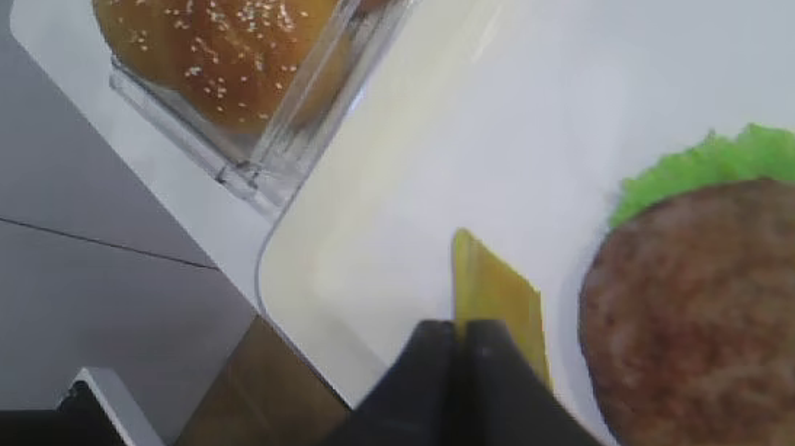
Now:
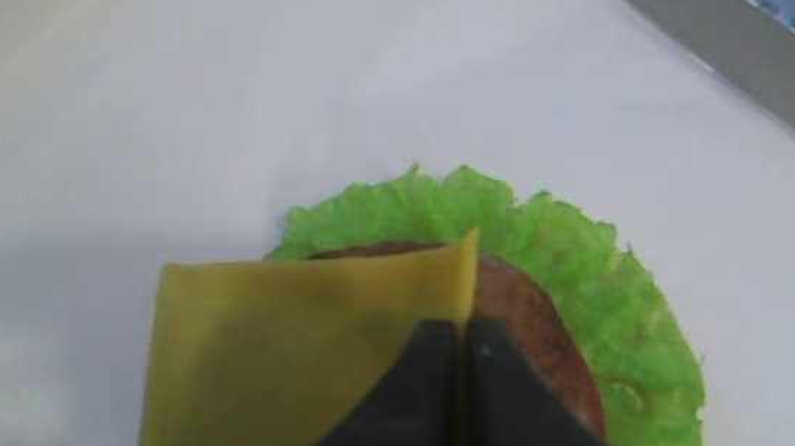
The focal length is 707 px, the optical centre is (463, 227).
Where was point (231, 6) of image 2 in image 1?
[543, 50]
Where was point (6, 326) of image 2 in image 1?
[431, 297]
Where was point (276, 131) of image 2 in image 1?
[592, 132]
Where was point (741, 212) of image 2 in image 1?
out of view
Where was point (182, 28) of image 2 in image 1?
[510, 74]
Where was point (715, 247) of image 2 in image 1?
out of view
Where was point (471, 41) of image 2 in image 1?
[736, 30]
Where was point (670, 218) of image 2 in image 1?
out of view
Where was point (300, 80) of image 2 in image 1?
[603, 91]
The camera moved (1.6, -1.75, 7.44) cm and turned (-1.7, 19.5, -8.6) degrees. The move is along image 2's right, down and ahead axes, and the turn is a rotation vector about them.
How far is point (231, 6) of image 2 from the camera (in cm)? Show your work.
Same point in image 1: (543, 50)
Lens distortion: small
Corrected for the turn = (543, 50) rotated by (1.7, -19.5, 8.6) degrees = (328, 21)
Parallax in x = 328 - 231 = 97 px
Pixels from centre = 328 - 463 = -135 px
Depth = (focal length * move right - pixels from centre * move ahead) / parallax = (707 * 1.6 - (-135) * 7.44) / 97 = (1131.2 - (-1004.4)) / 97 = 2135.6 / 97 = 22.0 cm
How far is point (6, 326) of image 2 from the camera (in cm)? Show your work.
Same point in image 1: (431, 297)
Lens distortion: small
Corrected for the turn = (431, 297) rotated by (1.7, -19.5, 8.6) degrees = (168, 255)
Parallax in x = 168 - 6 = 162 px
Pixels from centre = 168 - 463 = -295 px
Depth = (focal length * move right - pixels from centre * move ahead) / parallax = (707 * 1.6 - (-295) * 7.44) / 162 = (1131.2 - (-2194.8)) / 162 = 3326 / 162 = 20.5 cm
